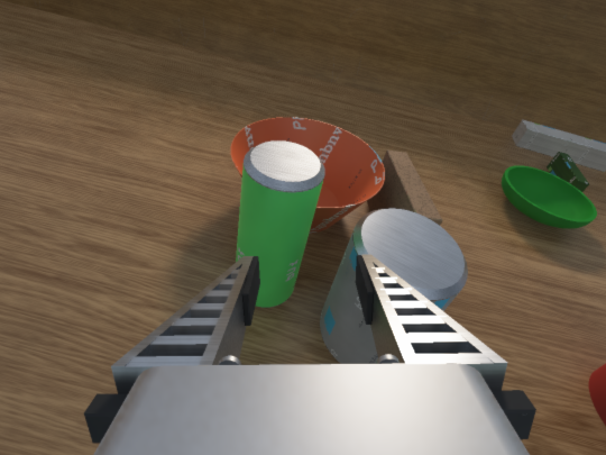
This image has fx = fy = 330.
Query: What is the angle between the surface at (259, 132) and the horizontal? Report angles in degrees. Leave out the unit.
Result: 64
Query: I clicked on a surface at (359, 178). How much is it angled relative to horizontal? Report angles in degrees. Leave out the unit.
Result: 64
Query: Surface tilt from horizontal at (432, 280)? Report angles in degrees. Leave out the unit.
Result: 0
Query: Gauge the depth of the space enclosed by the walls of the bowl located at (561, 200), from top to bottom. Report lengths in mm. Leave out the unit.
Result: 32
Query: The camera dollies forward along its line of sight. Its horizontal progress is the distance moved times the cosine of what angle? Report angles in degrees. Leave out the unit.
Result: 44
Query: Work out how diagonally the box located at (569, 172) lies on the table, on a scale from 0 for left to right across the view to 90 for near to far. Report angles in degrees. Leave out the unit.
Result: 75
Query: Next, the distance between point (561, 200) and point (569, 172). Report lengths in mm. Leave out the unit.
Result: 71
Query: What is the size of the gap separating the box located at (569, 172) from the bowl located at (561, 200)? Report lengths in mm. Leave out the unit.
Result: 28
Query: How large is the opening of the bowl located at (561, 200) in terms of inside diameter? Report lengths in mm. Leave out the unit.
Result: 108
